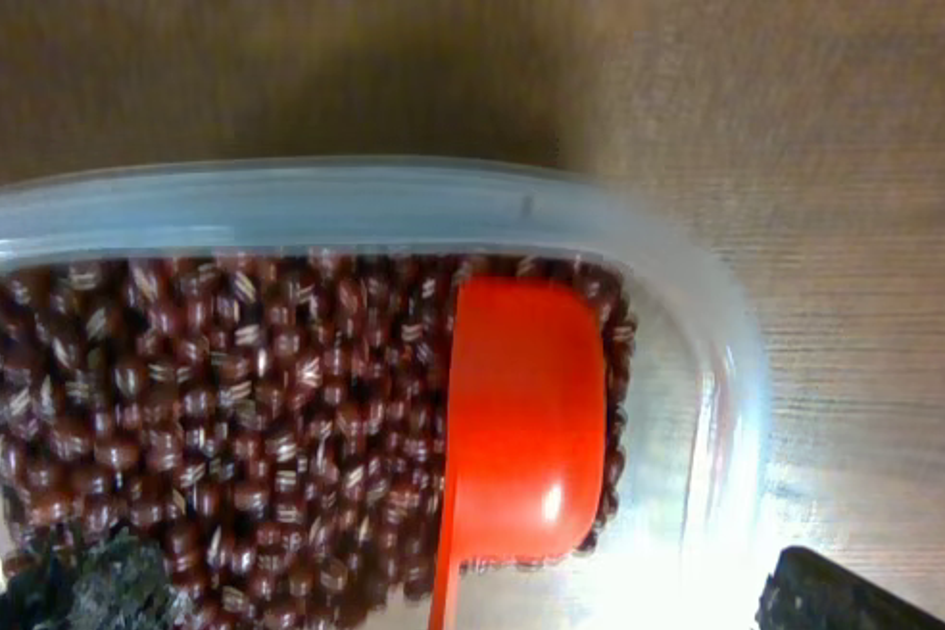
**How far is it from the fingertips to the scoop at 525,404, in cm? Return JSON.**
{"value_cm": 3}

